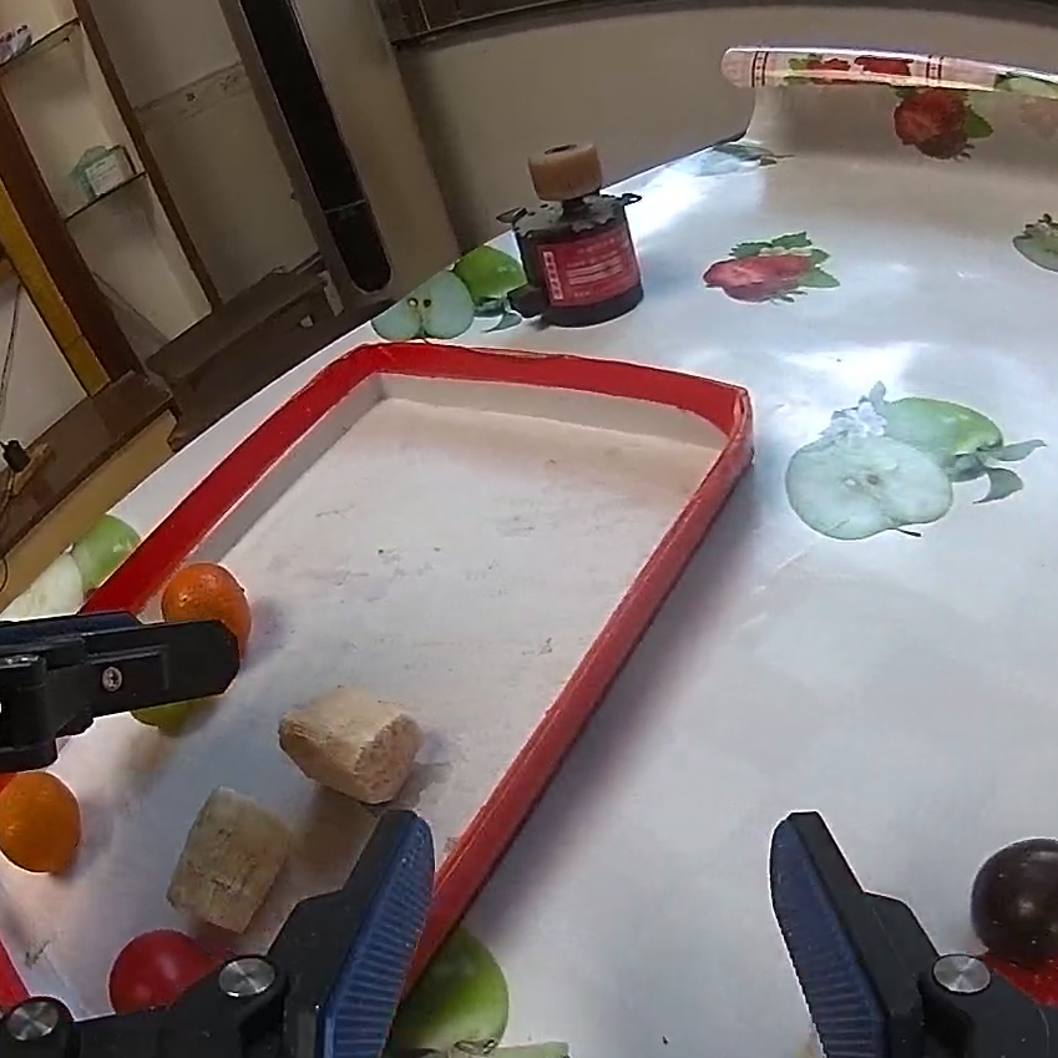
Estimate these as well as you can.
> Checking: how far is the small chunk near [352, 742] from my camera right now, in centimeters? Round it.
19 centimeters
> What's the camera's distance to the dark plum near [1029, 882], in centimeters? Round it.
14 centimeters
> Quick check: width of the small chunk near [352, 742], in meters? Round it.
0.04 meters
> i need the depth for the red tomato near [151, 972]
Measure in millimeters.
157 millimeters
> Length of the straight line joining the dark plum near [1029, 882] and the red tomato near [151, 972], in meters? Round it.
0.21 meters
